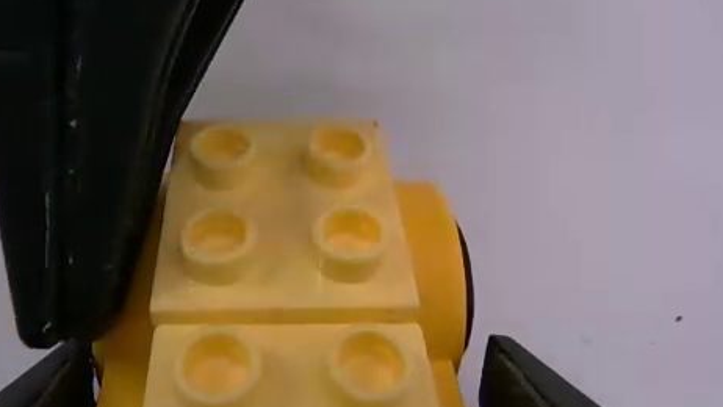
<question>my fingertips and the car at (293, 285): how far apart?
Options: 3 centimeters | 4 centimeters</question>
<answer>3 centimeters</answer>
